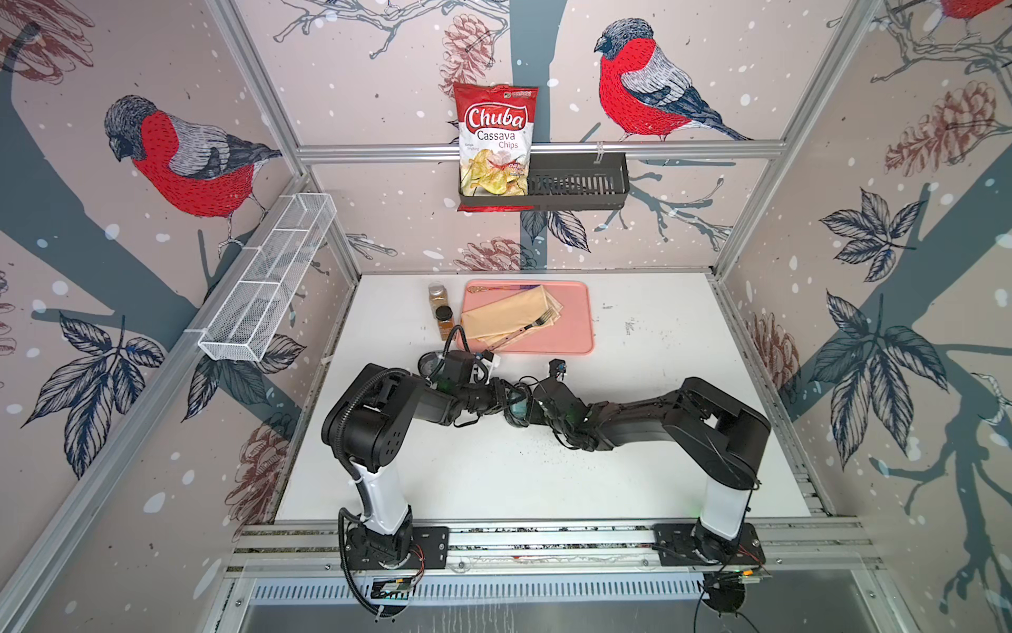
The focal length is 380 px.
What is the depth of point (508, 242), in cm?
119.9
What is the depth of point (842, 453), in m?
0.809
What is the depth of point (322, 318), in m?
1.144
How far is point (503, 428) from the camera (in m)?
0.907
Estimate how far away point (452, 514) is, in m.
0.799
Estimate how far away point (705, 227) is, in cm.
115.4
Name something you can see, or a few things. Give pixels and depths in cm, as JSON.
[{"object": "white wire mesh basket", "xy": [297, 223], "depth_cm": 91.0}, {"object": "tan spice jar", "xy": [437, 294], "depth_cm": 104.6}]
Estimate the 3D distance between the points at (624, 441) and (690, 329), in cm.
56.5
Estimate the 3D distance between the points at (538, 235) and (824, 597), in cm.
101.6
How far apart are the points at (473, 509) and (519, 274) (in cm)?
71.1
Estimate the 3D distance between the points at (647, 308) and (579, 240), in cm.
29.5
